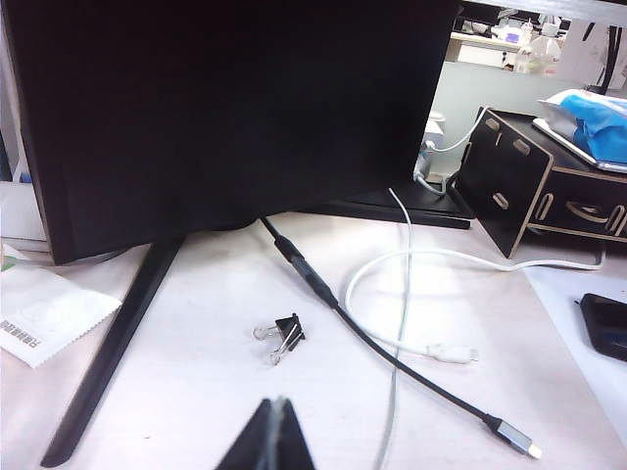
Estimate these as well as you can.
Operator: the spot at pixel column 193, row 257 further than 300 mm from cam
Robot: yep
Operator: How far into the scene is the spot at pixel column 328, row 412, counting from the camera? I need it in millimetres. Leave out the unit.
Robot: 283
Operator: which is deeper the spot at pixel column 403, row 169 or the spot at pixel column 403, row 292
Robot: spot at pixel column 403, row 169
Operator: Check if the spot at pixel column 549, row 131 is closer to camera than the spot at pixel column 165, row 365.
Robot: nope
Operator: Estimate the distance that separates the spot at pixel column 328, row 412 and the spot at pixel column 549, row 131. I need it in millimetres. Leave out the unit.
Robot: 433
Operator: How far away from the viewer does the spot at pixel column 318, row 117 sit? I need it in millimetres. Leave out the unit.
Robot: 383
Operator: Next, the distance between the spot at pixel column 403, row 169 and the spot at pixel column 193, row 257. I need it in millimetres. Leave out the unit.
Robot: 247
